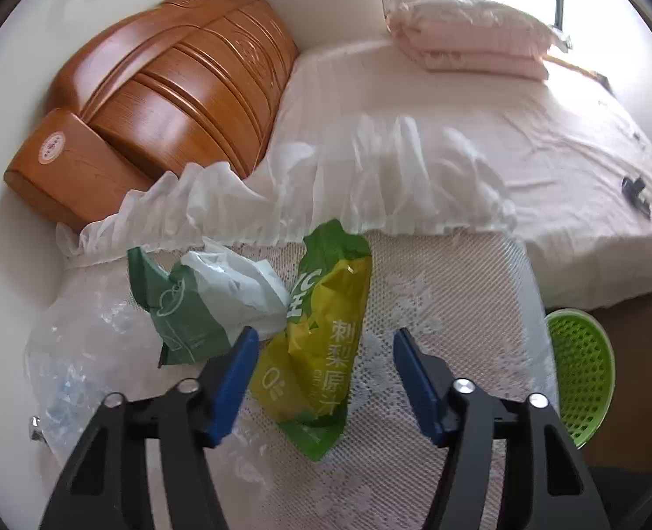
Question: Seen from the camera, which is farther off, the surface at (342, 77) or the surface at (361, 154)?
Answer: the surface at (342, 77)

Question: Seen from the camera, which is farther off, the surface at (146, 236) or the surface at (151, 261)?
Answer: the surface at (146, 236)

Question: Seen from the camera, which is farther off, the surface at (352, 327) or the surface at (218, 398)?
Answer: the surface at (352, 327)

